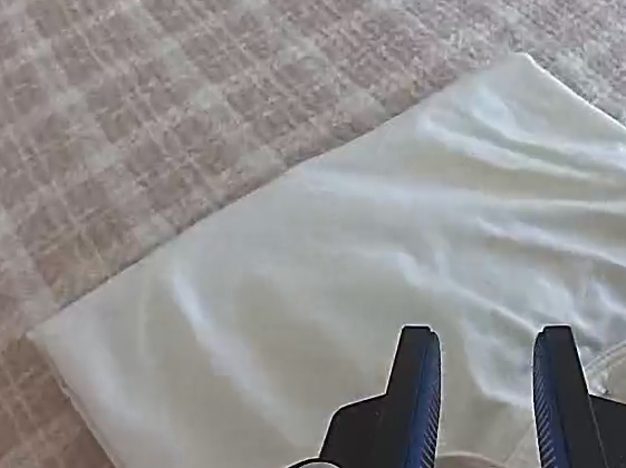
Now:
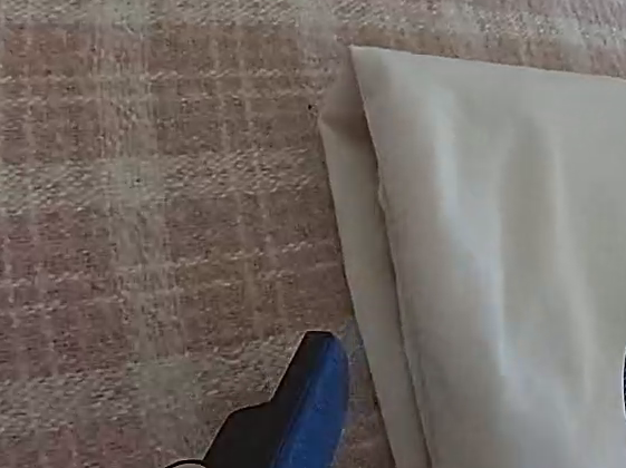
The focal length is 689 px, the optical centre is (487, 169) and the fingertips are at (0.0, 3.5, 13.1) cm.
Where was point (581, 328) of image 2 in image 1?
[271, 409]
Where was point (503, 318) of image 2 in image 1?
[199, 462]
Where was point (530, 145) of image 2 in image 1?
[168, 305]
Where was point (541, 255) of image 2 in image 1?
[218, 383]
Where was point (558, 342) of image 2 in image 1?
[267, 438]
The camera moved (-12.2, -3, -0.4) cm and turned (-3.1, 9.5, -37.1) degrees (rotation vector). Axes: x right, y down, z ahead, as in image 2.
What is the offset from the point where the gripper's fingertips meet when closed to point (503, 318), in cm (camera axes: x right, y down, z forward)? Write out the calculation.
In image 1: (199, 462)
Lens distortion: too large to triangulate
Estimated depth ≈ 13.6 cm
Right of the camera = (x - centre x) * depth / focal length = (503 - 487) * 13.6 / 689 = 0.3 cm
Down from the camera = (y - centre y) * depth / focal length = (318 - 169) * 13.6 / 689 = 2.9 cm
Offset = (right, down, depth) - fingertips = (0.3, 2.9, 13.6) - (0.0, 3.5, 13.1) = (0.3, -0.6, 0.5) cm
If I closed now, would that point be between the fingertips? maybe
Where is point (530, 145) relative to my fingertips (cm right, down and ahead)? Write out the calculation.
In image 1: (168, 305)
Lens distortion: large, but it mostly cancels out here
Without the rotation = (168, 305) rotated by (3.1, -9.5, 37.1) degrees = (16, 1)
Parallax in x = 16 - 530 = -514 px
Pixels from centre = 16 - 487 = -471 px
Depth = (focal length * move right - pixels from centre * move ahead) / parallax = (689 * (-12.2) - (-471) * (-0.4)) / (-514) = (-8405.8 - 188.4) / (-514) = -8594.2 / (-514) = 16.7 cm
Right of the camera = (x - centre x) * depth / focal length = (530 - 487) * 16.7 / 689 = 1.0 cm
Down from the camera = (y - centre y) * depth / focal length = (145 - 169) * 16.7 / 689 = -0.6 cm
Offset = (right, down, depth) - fingertips = (1.0, -0.6, 16.7) - (0.0, 3.5, 13.1) = (1.0, -4.1, 3.6) cm
If I closed now, would that point be between the fingertips? no
